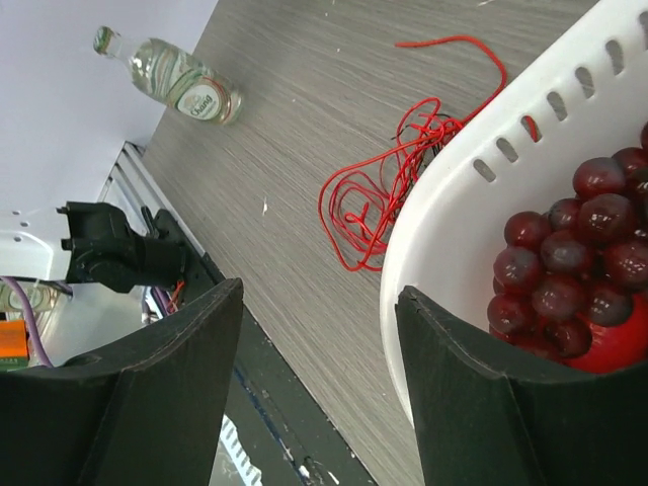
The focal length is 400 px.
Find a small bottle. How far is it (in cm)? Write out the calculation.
Location: (165, 71)
Edge pixels: (155, 98), (179, 48)
Size in the image = sqrt((179 - 155)^2 + (98 - 48)^2) = 55 px
Actual size: about 6.2 cm
Depth = focal length * actual size / size in the image = 400 * 6.2 / 55 = 45.1 cm
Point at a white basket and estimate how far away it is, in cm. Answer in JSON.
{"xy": [447, 240], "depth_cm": 17.8}
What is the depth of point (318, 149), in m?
0.415
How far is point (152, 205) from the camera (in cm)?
60.9
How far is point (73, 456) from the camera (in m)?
0.055
